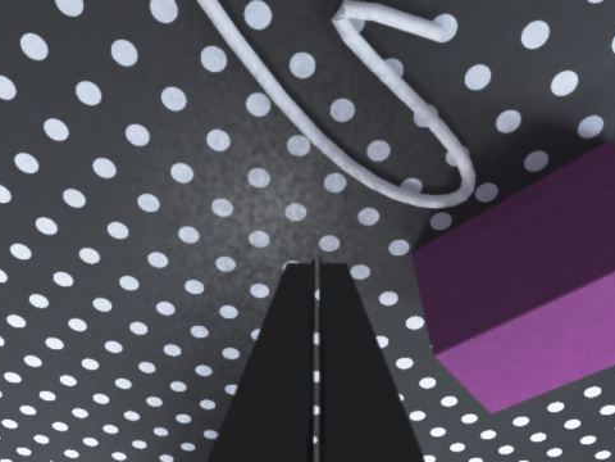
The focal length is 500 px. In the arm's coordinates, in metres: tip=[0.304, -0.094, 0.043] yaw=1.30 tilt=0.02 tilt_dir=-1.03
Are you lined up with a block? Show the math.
Block: at (566, 281)
Going straight down, the gripper lands at: (321, 104)
Offset right in the picture ≈ 0.085 m
Offset up in the picture ≈ -0.040 m
Picture right, in the arm's axes = (cos(yaw), sin(yaw)) = (cos(1.30), sin(1.30)) = (0.267, 0.964)
Picture up, in the arm's axes = (-sin(yaw), cos(yaw)) = (-0.964, 0.267)
Move = offset right × picture right + offset up × picture up = 0.085 × (0.267, 0.964) + (-0.040) × (-0.964, 0.267) = (0.061, 0.071) m
Goal = tip + move = (0.304, -0.094) + (0.061, 0.071) = (0.365, -0.023) m
Distance to move = √(0.061² + 0.071²) = 0.094 m
Lined up (within 0.02 m)? 0.094 ≥ 0.02, so no
